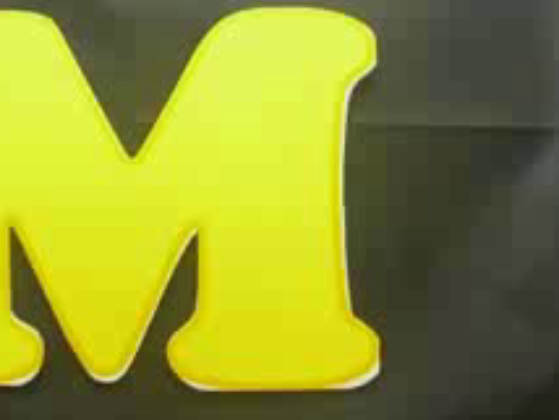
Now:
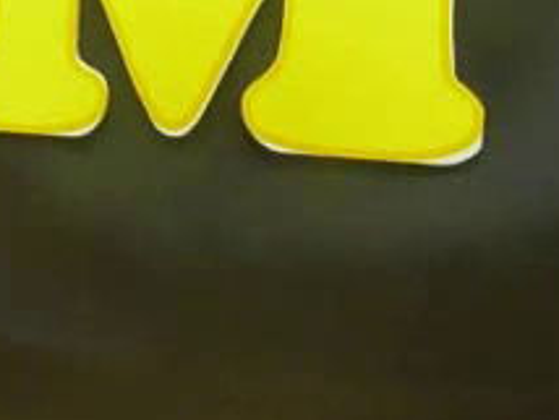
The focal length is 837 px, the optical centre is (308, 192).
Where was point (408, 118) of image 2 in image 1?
[315, 352]
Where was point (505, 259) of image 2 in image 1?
out of view
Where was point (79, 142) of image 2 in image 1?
[19, 389]
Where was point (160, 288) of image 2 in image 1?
out of view
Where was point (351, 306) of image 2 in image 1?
out of view
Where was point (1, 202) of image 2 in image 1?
out of view
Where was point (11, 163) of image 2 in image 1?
out of view
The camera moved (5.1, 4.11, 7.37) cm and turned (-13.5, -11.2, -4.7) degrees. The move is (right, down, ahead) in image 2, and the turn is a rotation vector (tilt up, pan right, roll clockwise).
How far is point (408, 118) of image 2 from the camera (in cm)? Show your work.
Match in image 1: (315, 352)
Lens distortion: too large to triangulate
Estimated depth ≈ 49.3 cm
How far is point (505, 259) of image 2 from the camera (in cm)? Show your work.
Match in image 1: out of view, so can't triangulate
Estimated depth ≈ 50.4 cm
